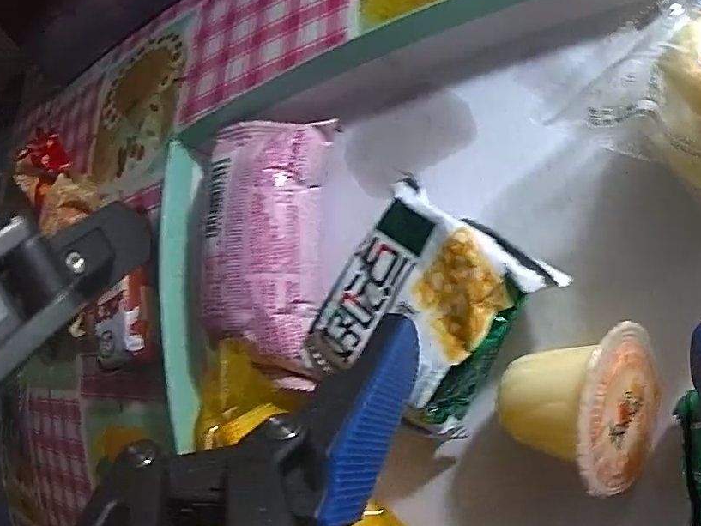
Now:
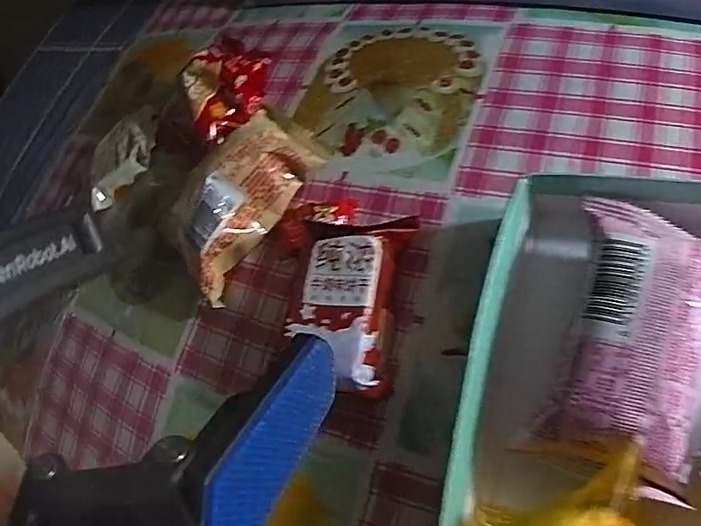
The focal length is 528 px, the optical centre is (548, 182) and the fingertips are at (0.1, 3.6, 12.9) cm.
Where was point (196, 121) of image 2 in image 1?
[34, 206]
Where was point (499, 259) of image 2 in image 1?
[167, 214]
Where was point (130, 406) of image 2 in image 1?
[70, 440]
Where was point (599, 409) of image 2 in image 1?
[217, 316]
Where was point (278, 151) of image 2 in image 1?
[66, 201]
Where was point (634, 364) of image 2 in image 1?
[228, 267]
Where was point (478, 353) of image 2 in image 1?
[169, 299]
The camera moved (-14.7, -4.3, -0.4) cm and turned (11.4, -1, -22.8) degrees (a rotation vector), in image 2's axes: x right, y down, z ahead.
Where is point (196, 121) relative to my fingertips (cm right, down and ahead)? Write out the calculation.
Match in image 1: (34, 206)
Lens distortion: too large to triangulate
Depth ~ 25.7 cm
Right of the camera ~ -20.5 cm
Down from the camera ~ -3.6 cm
From the fingertips = (right, down, depth) - fingertips = (-20.5, -3.6, 25.7) - (0.1, 3.6, 12.9) = (-20.6, -7.2, 12.8) cm
Would the fingertips close on that exact spot? no
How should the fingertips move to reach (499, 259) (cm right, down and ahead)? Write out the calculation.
Match in image 1: (167, 214)
Lens distortion: too large to triangulate
Depth ~ 19.6 cm
Right of the camera = (x - centre x) * depth / focal length = (499 - 548) * 19.6 / 528 = -1.8 cm
Down from the camera = (y - centre y) * depth / focal length = (259 - 182) * 19.6 / 528 = 2.9 cm
From the fingertips = (right, down, depth) - fingertips = (-1.8, 2.9, 19.6) - (0.1, 3.6, 12.9) = (-1.9, -0.7, 6.7) cm
Would the fingertips close on that exact spot? no
